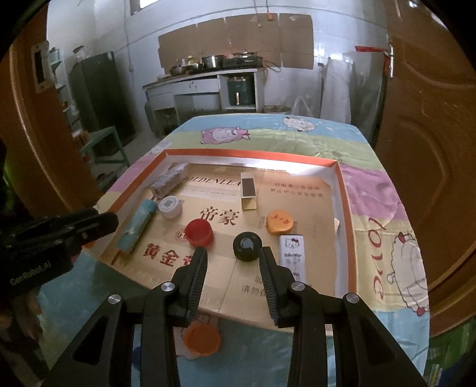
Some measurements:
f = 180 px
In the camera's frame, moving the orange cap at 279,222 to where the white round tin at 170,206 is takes 13.0 centimetres left, 1.6 centimetres up and 3.3 centimetres forward.
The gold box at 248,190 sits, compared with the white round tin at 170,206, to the right in the photo.
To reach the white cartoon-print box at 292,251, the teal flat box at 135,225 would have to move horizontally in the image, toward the right.
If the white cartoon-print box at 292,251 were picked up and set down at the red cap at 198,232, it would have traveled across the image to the left.
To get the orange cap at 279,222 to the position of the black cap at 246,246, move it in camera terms 3.6 centimetres left, 2.2 centimetres down and 1.4 centimetres back.
